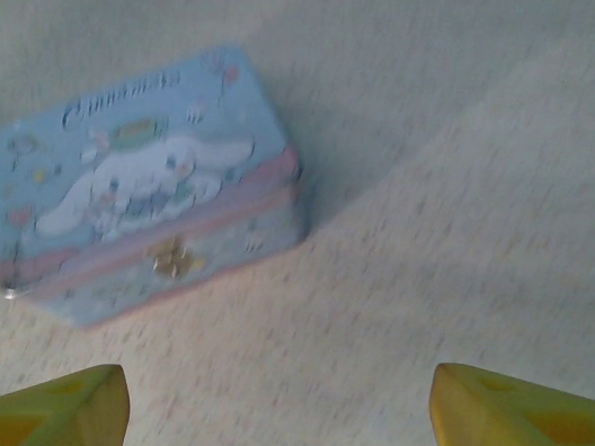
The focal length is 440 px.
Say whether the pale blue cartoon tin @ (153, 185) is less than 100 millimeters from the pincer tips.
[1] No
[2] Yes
1

